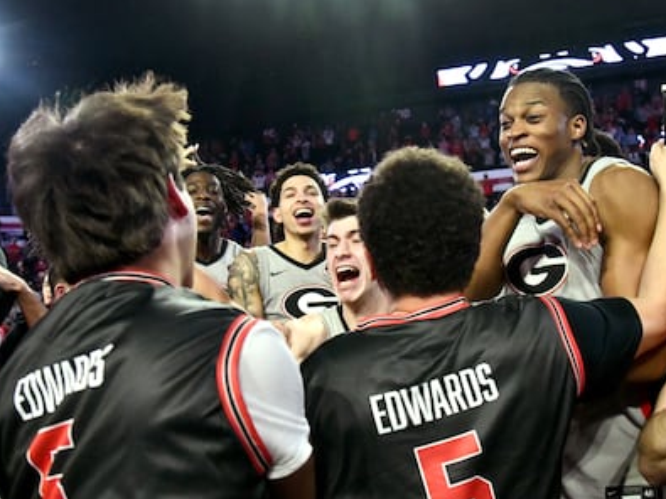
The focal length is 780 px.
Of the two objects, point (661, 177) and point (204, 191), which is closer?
point (661, 177)

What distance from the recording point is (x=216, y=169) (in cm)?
516

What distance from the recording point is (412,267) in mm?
1754

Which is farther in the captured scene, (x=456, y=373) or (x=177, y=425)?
(x=456, y=373)

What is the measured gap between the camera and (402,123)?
19018 millimetres

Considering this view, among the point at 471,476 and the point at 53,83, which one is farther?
the point at 53,83

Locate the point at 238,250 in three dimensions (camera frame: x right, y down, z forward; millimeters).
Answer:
(-602, 5, 5024)

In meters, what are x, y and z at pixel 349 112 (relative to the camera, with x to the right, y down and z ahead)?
(0.44, -3.56, 20.16)

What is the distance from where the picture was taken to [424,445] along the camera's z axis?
65.4 inches

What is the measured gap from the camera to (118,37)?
20.1m

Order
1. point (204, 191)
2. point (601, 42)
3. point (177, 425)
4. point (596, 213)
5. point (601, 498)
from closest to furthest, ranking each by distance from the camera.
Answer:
point (177, 425), point (596, 213), point (601, 498), point (204, 191), point (601, 42)

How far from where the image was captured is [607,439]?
2.38m

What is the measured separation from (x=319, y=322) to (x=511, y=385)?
1261mm

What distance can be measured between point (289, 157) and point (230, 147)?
1.82 meters

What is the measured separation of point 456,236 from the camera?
5.76 ft

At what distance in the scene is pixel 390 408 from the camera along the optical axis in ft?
5.44

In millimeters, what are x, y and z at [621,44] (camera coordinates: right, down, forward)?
(6507, -4626, 17296)

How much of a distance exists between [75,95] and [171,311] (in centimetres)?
65

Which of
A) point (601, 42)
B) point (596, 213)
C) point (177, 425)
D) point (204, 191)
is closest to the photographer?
point (177, 425)

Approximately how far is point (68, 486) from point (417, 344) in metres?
0.75

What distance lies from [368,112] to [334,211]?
55.4 feet

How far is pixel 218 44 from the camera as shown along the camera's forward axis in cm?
2037

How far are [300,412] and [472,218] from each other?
65 centimetres
